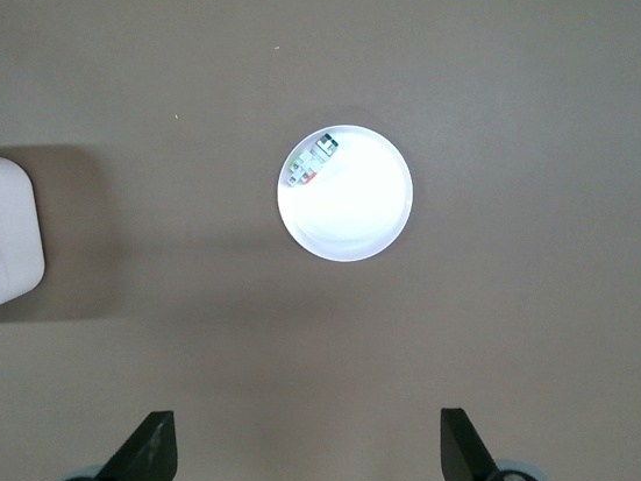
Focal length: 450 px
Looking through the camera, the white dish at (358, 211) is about 63 centimetres away.
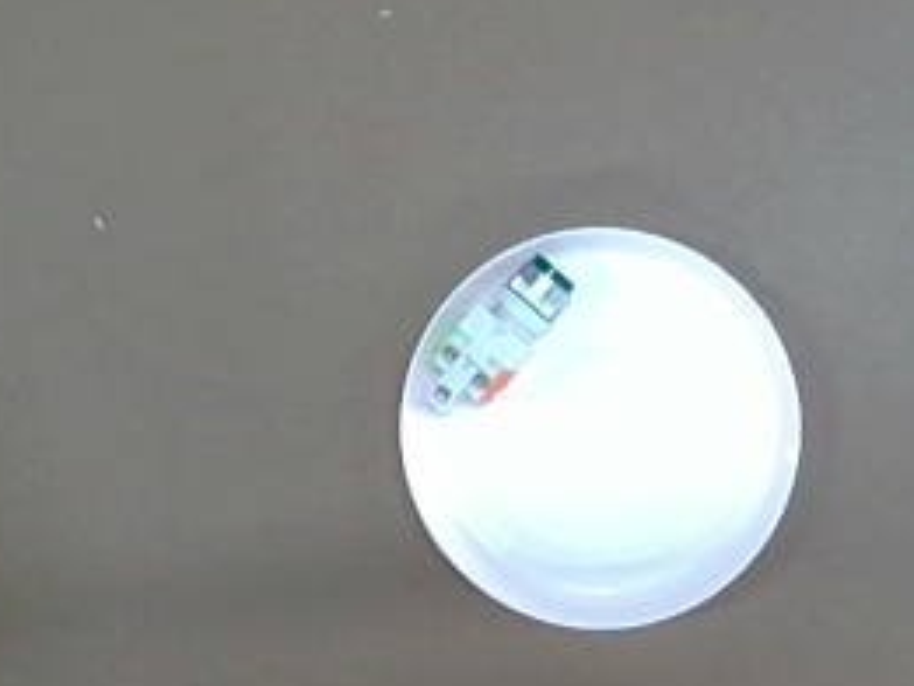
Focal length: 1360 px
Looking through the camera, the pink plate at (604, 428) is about 64 centimetres away.
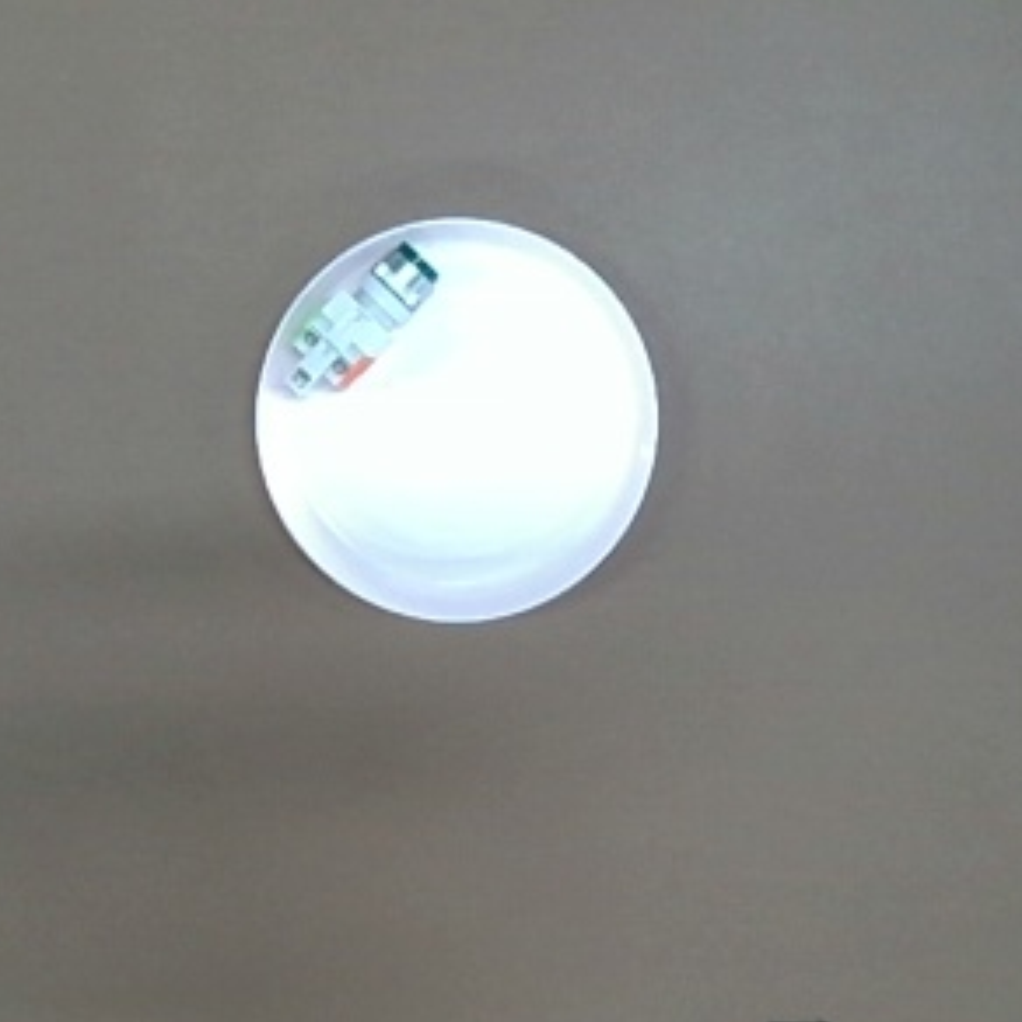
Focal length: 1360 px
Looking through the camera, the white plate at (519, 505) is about 64 centimetres away.
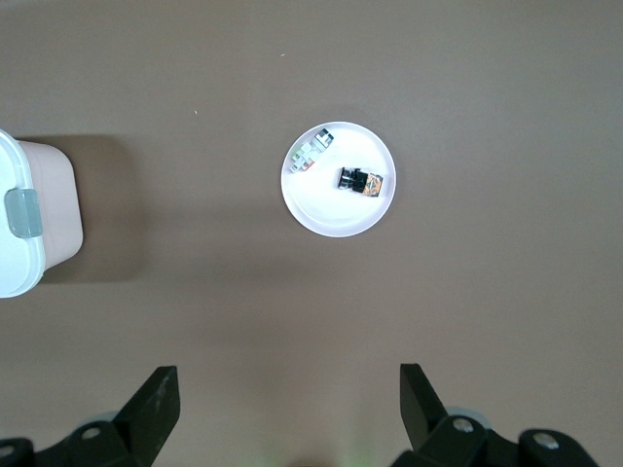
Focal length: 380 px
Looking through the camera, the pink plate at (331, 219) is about 63 centimetres away.
